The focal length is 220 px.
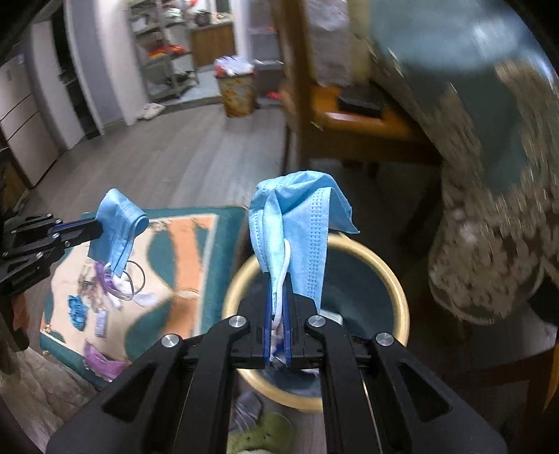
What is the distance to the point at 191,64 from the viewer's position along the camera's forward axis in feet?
7.443

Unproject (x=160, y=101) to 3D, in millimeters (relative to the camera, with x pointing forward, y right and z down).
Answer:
(1666, -1194, -1294)

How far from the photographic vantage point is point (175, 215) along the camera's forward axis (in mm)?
423

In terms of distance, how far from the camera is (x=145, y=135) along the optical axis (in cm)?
123.7

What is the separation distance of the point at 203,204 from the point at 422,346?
860 mm

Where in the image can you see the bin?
(402,307)

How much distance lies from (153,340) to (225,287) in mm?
159

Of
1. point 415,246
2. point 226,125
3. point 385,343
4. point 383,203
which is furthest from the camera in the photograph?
point 226,125

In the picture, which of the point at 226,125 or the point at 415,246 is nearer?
the point at 415,246

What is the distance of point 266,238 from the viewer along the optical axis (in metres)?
0.123

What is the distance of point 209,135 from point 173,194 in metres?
0.481

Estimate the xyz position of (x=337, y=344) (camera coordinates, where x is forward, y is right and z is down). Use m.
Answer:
(0.065, 0.021, 0.040)

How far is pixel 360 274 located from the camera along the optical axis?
0.342 metres

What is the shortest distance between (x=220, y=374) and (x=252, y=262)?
10.49 inches

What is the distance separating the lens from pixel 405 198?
29.30 inches

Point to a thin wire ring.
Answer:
(135,276)

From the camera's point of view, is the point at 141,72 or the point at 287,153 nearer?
the point at 287,153

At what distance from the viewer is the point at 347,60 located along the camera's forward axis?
0.330m

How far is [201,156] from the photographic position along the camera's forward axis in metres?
0.966
